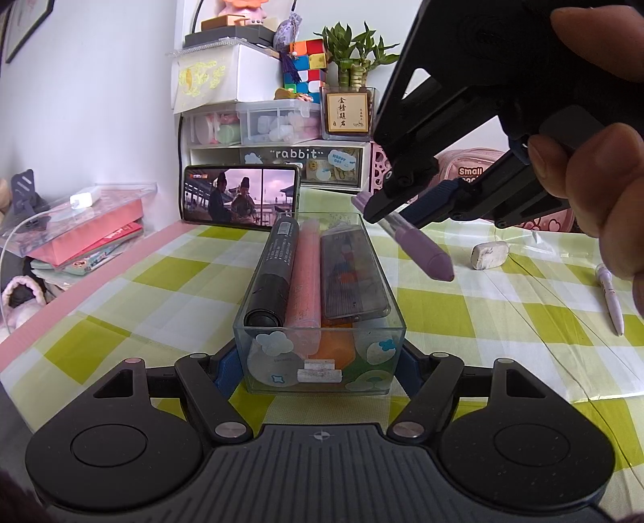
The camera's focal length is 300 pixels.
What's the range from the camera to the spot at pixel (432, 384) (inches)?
About 3.1 inches from the camera.

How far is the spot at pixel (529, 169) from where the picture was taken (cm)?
Around 11.0 centimetres.

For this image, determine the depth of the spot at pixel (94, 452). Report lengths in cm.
I'd estimate 4.2 centimetres.

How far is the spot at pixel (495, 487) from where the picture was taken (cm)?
The spot at pixel (495, 487) sits about 3.8 centimetres away.

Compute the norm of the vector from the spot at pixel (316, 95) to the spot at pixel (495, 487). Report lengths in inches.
approx 17.0 inches

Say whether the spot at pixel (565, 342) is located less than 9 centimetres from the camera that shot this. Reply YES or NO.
NO

